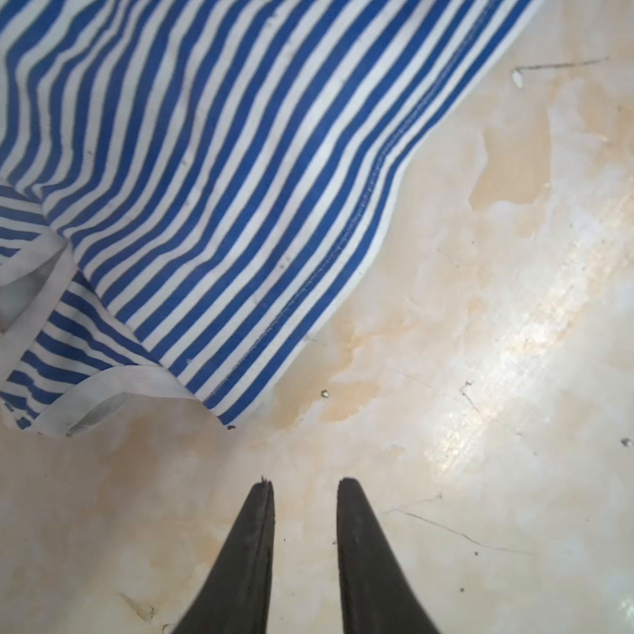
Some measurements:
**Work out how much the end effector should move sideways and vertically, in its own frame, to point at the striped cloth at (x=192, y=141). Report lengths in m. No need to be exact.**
Go 0.04 m to the left and 0.08 m up.

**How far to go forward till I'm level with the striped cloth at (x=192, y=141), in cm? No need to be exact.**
9 cm ahead.

